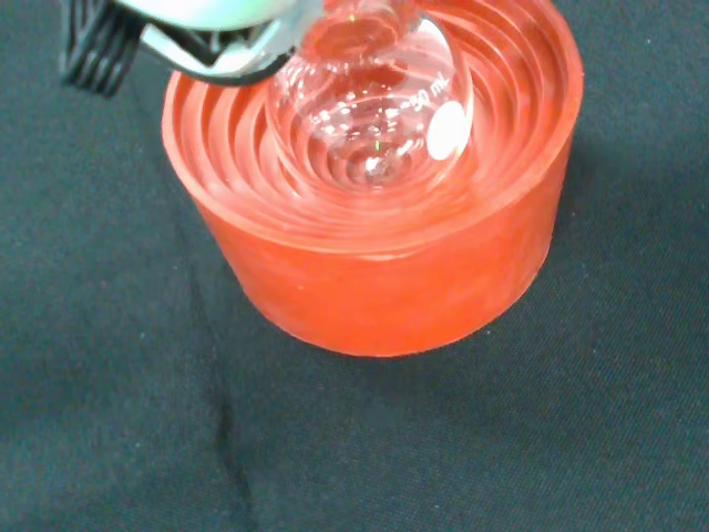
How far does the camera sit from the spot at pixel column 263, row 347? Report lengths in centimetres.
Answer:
17.8 cm.
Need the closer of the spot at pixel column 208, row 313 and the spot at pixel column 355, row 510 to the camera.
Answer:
The spot at pixel column 355, row 510.
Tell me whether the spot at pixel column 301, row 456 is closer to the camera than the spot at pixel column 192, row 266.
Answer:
Yes.
